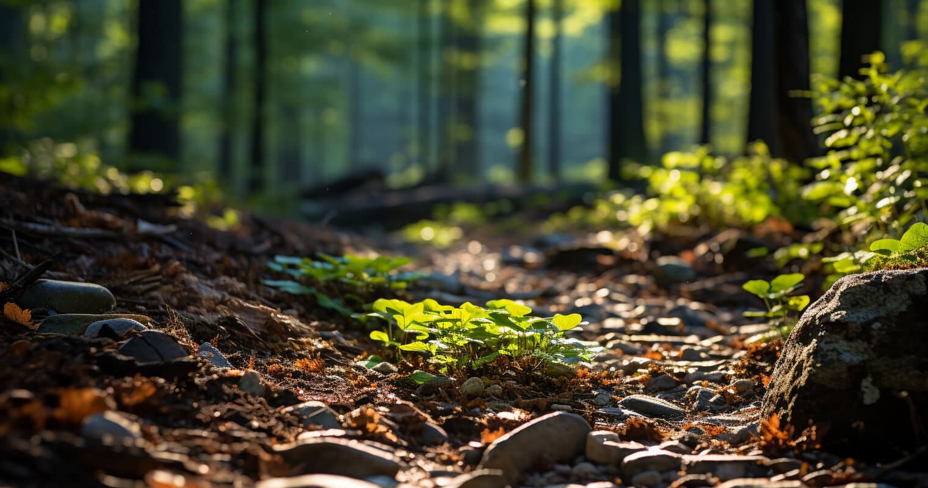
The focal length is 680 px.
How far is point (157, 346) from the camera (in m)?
2.576
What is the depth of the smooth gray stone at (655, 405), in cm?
295.3
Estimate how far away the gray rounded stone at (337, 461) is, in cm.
210.5
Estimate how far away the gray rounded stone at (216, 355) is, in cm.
290.8
